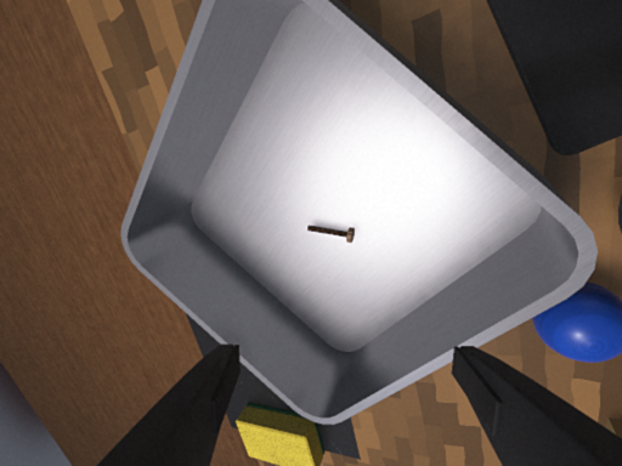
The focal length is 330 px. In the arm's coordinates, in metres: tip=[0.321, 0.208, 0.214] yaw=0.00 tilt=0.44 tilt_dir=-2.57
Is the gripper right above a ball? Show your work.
Ball: at (583, 325)
Going straight down, the gripper lands at: (415, 184)
Offset right in the picture ≈ 0.118 m
Offset up in the picture ≈ -0.066 m
Picture right, in the arm's axes = (cos(yaw), sin(yaw)) = (cos(0.00), sin(0.00)) = (1.000, 0.000)
Picture up, in the arm's axes = (-sin(yaw), cos(yaw)) = (0.000, 1.000)
Move = offset right × picture right + offset up × picture up = 0.118 × (1.000, 0.000) + (-0.066) × (0.000, 1.000) = (0.118, -0.066) m
New position = tip + move = (0.321, 0.208) + (0.118, -0.066) = (0.439, 0.142) m
Length of the move = √(0.118² + (-0.066)²) = 0.135 m
Lined up (within 0.02 m)? 0.135 ≥ 0.02, so no
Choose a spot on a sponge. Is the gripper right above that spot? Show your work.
Sponge: at (280, 436)
Going straight down, the gripper lands at: (415, 184)
Offset right in the picture ≈ -0.120 m
Offset up in the picture ≈ -0.340 m
Picture right, in the arm's axes = (cos(yaw), sin(yaw)) = (cos(0.00), sin(0.00)) = (1.000, 0.000)
Picture up, in the arm's axes = (-sin(yaw), cos(yaw)) = (0.000, 1.000)
Move = offset right × picture right + offset up × picture up = -0.120 × (1.000, 0.000) + (-0.340) × (0.000, 1.000) = (-0.120, -0.340) m
New position = tip + move = (0.321, 0.208) + (-0.120, -0.340) = (0.201, -0.132) m
Length of the move = √((-0.120)² + (-0.340)²) = 0.361 m
Lined up (within 0.02 m)? 0.361 ≥ 0.02, so no
